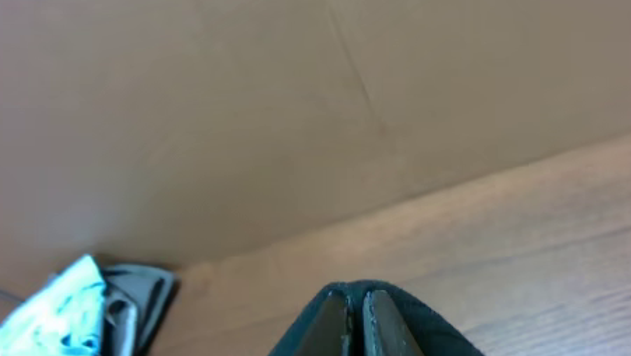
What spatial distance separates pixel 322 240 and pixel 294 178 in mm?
149

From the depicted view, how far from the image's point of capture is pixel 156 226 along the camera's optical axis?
34.34 inches

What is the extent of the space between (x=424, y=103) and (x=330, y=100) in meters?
0.140

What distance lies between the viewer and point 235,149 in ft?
2.375

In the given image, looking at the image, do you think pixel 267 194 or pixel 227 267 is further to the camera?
pixel 227 267

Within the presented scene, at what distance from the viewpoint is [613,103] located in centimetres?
65.4

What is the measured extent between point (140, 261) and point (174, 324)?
0.150 m

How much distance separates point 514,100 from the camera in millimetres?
652

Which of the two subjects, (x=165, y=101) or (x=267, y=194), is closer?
(x=165, y=101)

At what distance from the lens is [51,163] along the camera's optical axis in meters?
0.743

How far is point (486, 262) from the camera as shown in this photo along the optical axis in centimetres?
67.4

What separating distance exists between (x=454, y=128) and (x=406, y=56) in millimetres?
161

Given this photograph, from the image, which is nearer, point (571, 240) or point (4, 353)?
point (571, 240)

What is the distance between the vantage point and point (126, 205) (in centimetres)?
82.5

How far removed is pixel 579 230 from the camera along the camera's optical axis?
634 mm

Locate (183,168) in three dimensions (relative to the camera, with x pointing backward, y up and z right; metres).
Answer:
(-0.755, 0.016, -0.210)

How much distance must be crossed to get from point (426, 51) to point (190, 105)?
33.7 centimetres

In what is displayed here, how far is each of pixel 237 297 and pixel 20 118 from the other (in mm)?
452

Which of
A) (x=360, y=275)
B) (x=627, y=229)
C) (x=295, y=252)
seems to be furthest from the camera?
(x=295, y=252)

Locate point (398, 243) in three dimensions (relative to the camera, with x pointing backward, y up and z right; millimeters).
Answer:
(-772, -110, 142)

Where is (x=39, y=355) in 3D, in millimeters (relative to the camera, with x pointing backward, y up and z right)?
(-778, -279, -434)

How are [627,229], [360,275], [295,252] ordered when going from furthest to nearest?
1. [295,252]
2. [360,275]
3. [627,229]

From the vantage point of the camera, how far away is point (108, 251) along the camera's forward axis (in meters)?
0.930
